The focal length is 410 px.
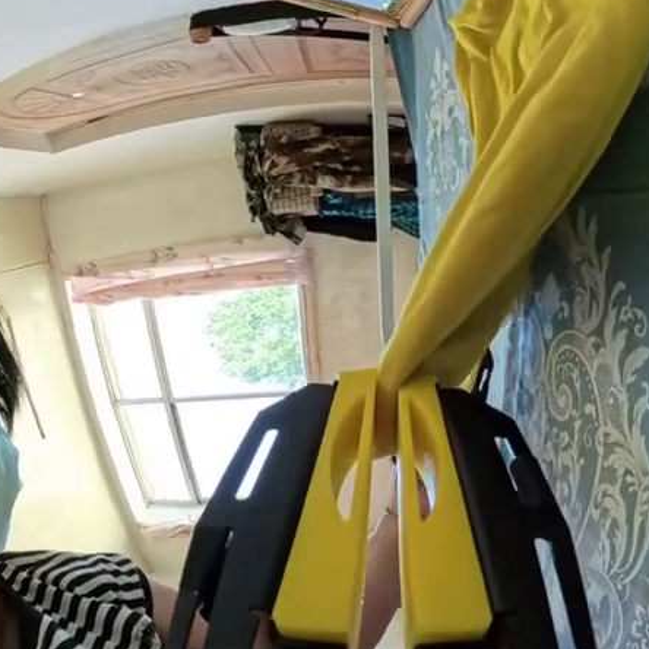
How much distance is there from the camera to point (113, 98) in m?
1.768

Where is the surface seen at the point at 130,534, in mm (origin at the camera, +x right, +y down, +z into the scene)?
(-2451, 2431, 4294)

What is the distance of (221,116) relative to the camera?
6.901ft

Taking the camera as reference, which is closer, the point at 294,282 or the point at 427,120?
the point at 427,120

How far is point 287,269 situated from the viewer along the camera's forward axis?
330.5 cm

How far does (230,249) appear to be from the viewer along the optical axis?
332.3 centimetres

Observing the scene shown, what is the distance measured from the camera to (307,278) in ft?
10.808

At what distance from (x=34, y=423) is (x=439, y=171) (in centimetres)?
396.0

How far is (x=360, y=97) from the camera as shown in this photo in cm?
199.4

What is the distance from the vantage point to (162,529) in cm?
423.1

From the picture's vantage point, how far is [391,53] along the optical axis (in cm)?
88.6

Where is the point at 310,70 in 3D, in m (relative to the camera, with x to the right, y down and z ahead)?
(-0.096, -1.190, 1.755)

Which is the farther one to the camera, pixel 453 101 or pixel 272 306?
pixel 272 306

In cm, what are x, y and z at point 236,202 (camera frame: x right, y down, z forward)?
(-71.8, -98.2, 322.8)

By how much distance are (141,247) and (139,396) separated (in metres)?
1.627

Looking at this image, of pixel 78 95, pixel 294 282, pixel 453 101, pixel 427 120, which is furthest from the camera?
pixel 294 282

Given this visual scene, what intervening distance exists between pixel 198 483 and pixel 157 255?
2.545 metres

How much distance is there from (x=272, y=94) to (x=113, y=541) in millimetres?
4724

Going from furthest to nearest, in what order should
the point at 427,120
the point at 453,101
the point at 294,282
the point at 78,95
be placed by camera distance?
the point at 294,282
the point at 78,95
the point at 427,120
the point at 453,101

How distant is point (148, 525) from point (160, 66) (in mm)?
4595

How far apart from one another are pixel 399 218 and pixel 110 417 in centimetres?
360.6

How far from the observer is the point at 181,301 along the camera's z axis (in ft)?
12.076
